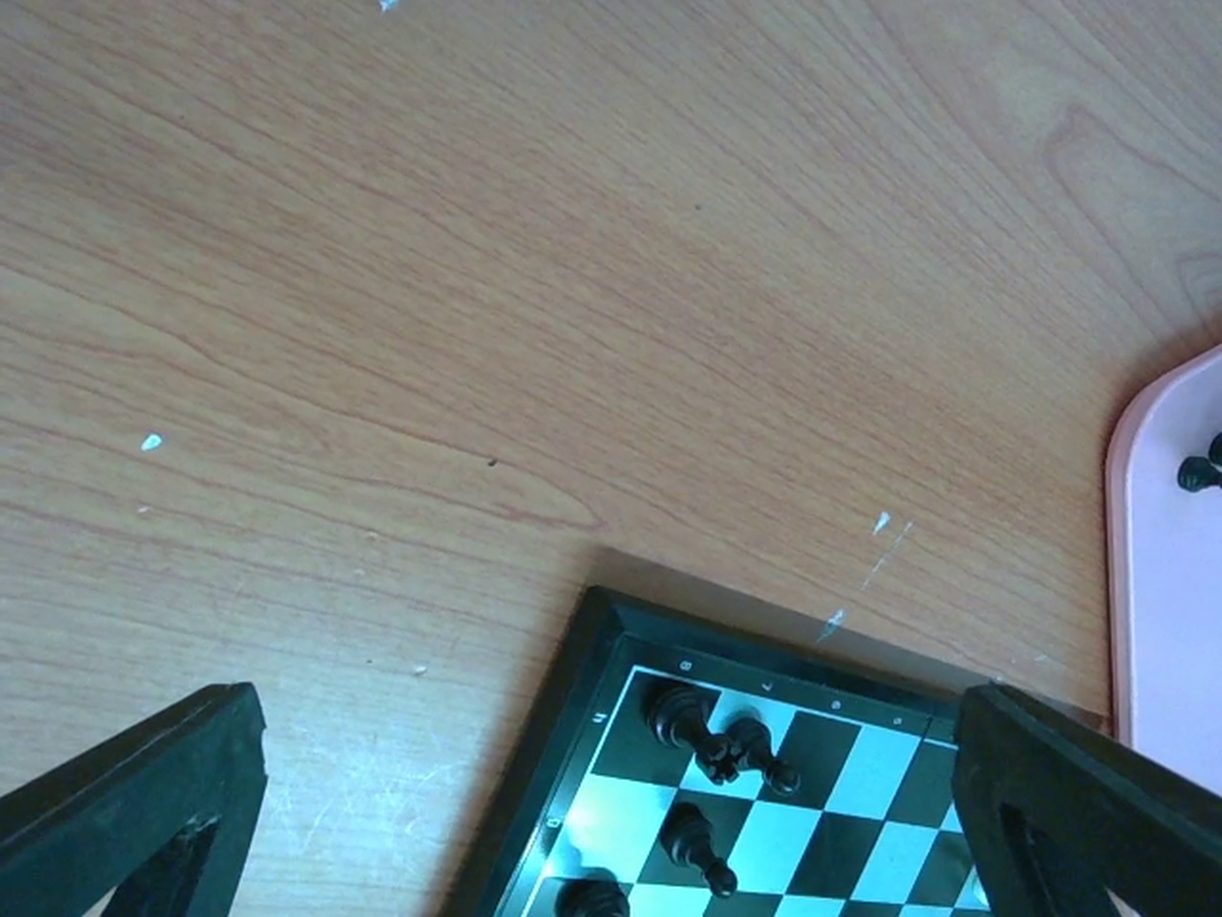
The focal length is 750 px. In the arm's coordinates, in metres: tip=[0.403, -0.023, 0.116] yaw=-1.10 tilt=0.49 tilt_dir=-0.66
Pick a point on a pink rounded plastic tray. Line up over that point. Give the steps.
Pink rounded plastic tray: pixel (1165, 530)
Going straight down, the gripper lands at: (428, 517)
Gap right in the picture ~ 0.315 m
Gap up in the picture ~ -0.046 m
Picture right, in the arm's axes = (cos(yaw), sin(yaw)) = (cos(-1.10), sin(-1.10)) = (0.454, -0.891)
Picture up, in the arm's axes = (-sin(yaw), cos(yaw)) = (0.891, 0.454)
Move = gap right * picture right + gap up * picture up = 0.315 * (0.454, -0.891) + (-0.046) * (0.891, 0.454) = (0.102, -0.302) m
New position = tip + move = (0.403, -0.023) + (0.102, -0.302) = (0.505, -0.325) m
Distance to move = sqrt(0.102**2 + (-0.302)**2) = 0.319 m
Lined up before moving (within 0.02 m)? 0.319 >= 0.02, so no
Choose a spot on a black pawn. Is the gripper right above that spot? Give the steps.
Black pawn: pixel (787, 778)
Going straight down, the gripper lands at: (428, 517)
Gap right in the picture ~ 0.089 m
Gap up in the picture ~ -0.079 m
Picture right, in the arm's axes = (cos(yaw), sin(yaw)) = (cos(-1.10), sin(-1.10)) = (0.454, -0.891)
Picture up, in the arm's axes = (-sin(yaw), cos(yaw)) = (0.891, 0.454)
Move = gap right * picture right + gap up * picture up = 0.089 * (0.454, -0.891) + (-0.079) * (0.891, 0.454) = (-0.030, -0.115) m
New position = tip + move = (0.403, -0.023) + (-0.030, -0.115) = (0.373, -0.138) m
Distance to move = sqrt((-0.030)**2 + (-0.115)**2) = 0.119 m
Lined up (within 0.02 m)? 0.119 >= 0.02, so no
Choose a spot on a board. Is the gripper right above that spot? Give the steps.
Board: pixel (867, 841)
Going straight down, the gripper lands at: (428, 517)
Gap right in the picture ~ 0.144 m
Gap up in the picture ~ -0.134 m
Picture right, in the arm's axes = (cos(yaw), sin(yaw)) = (cos(-1.10), sin(-1.10)) = (0.454, -0.891)
Picture up, in the arm's axes = (-sin(yaw), cos(yaw)) = (0.891, 0.454)
Move = gap right * picture right + gap up * picture up = 0.144 * (0.454, -0.891) + (-0.134) * (0.891, 0.454) = (-0.054, -0.189) m
New position = tip + move = (0.403, -0.023) + (-0.054, -0.189) = (0.349, -0.212) m
Distance to move = sqrt((-0.054)**2 + (-0.189)**2) = 0.197 m
Lined up (within 0.02 m)? 0.197 >= 0.02, so no
